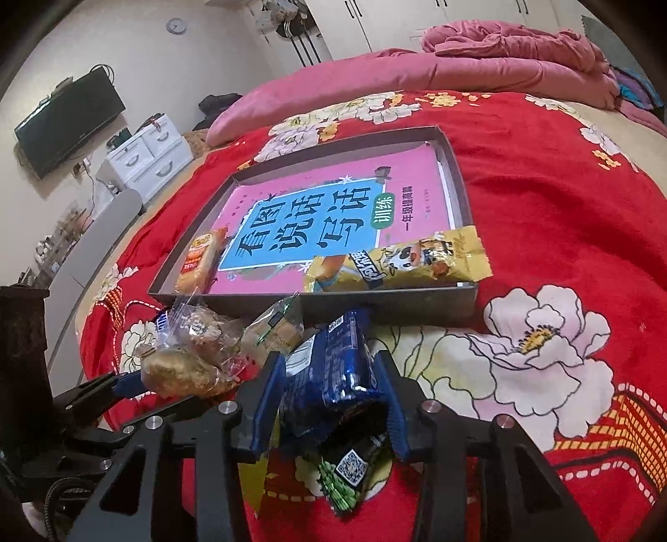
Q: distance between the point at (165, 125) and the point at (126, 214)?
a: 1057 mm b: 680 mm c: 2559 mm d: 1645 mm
b: 680 mm
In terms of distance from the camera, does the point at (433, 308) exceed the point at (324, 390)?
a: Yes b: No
a: Yes
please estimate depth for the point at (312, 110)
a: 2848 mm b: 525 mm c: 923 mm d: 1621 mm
b: 525 mm
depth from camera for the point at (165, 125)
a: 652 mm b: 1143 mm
b: 1143 mm
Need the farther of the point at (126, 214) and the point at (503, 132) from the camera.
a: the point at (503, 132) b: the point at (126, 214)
b: the point at (126, 214)
